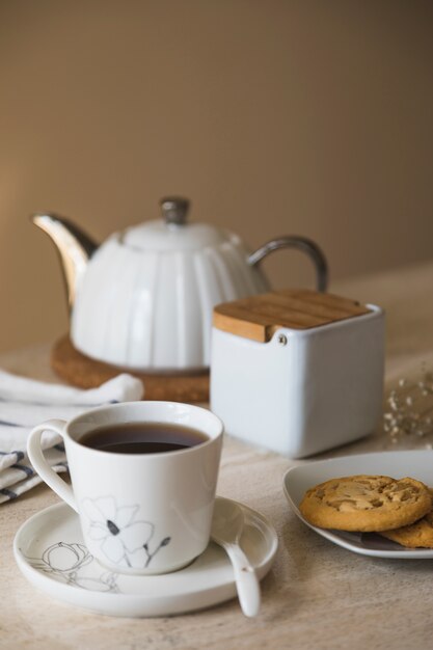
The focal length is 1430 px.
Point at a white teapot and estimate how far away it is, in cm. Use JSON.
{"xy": [159, 287], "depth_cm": 113.4}
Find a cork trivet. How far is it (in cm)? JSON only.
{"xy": [105, 372], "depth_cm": 113.9}
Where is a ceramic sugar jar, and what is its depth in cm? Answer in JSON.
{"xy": [298, 370], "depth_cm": 96.5}
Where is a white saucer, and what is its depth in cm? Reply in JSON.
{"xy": [128, 593], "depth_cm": 79.2}
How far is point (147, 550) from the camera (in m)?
0.798
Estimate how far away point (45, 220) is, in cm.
124.5
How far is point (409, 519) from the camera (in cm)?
82.5
